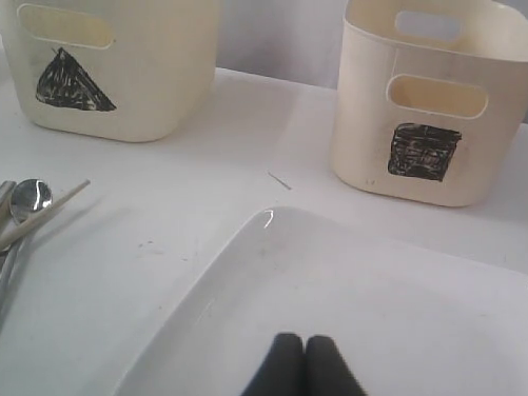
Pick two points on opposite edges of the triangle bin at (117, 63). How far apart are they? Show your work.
Actual size ~ 22.9 cm
Edge pixels: (10, 71), (214, 71)
Size in the image = 214 - 10 = 204 px
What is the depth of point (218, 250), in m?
0.412
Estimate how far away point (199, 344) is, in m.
0.332
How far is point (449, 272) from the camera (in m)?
0.409
